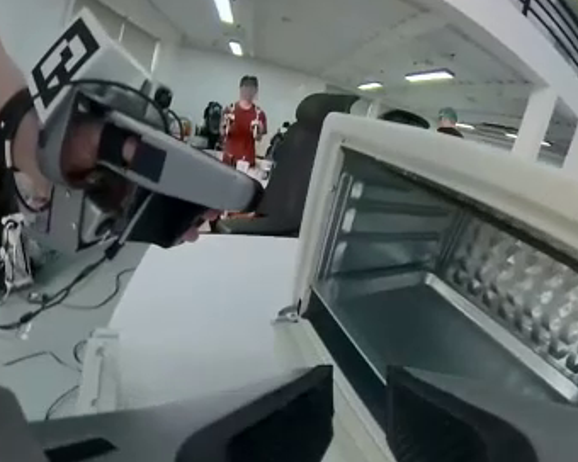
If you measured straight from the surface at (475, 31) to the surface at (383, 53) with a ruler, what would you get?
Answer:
Best guess: 1950 millimeters.
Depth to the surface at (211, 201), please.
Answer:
That's 150 millimeters.
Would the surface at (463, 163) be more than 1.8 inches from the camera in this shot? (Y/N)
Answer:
Y.
